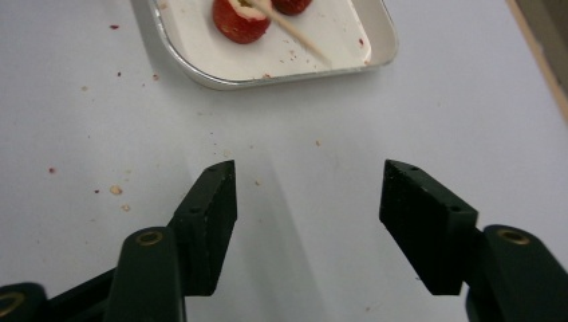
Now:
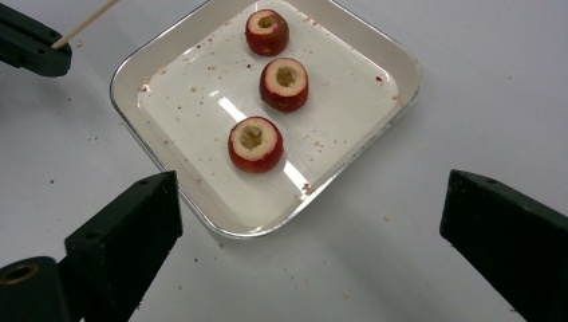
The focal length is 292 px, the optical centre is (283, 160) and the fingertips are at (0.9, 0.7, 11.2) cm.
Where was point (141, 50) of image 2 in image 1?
out of view
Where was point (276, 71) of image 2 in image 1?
out of view
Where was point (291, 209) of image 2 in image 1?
[247, 83]
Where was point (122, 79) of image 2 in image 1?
out of view
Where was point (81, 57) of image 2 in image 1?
out of view
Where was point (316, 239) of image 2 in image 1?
[253, 125]
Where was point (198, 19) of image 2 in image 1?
out of view
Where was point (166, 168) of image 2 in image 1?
out of view
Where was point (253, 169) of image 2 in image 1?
[230, 29]
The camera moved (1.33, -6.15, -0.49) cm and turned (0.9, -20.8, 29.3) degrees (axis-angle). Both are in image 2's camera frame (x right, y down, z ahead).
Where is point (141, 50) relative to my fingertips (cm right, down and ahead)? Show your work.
In image 1: out of view, so can't triangulate
Estimated depth ≈ 19.0 cm
Right of the camera = (x − centre x) × depth ÷ focal length = (141 − 283) × 19.0 ÷ 292 = -9.2 cm
Down from the camera = (y − centre y) × depth ÷ focal length = (50 − 160) × 19.0 ÷ 292 = -7.2 cm
From the fingertips = (right, down, depth) − fingertips = (-9.2, -7.2, 19.0) − (0.9, 0.7, 11.2) = (-10.1, -7.9, 7.8) cm
Between the fingers? no
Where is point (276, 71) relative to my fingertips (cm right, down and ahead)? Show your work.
In image 1: out of view, so can't triangulate
Estimated depth ≈ 16.9 cm
Right of the camera = (x − centre x) × depth ÷ focal length = (276 − 283) × 16.9 ÷ 292 = -0.4 cm
Down from the camera = (y − centre y) × depth ÷ focal length = (71 − 160) × 16.9 ÷ 292 = -5.2 cm
From the fingertips = (right, down, depth) − fingertips = (-0.4, -5.2, 16.9) − (0.9, 0.7, 11.2) = (-1.3, -5.9, 5.7) cm
Between the fingers? no
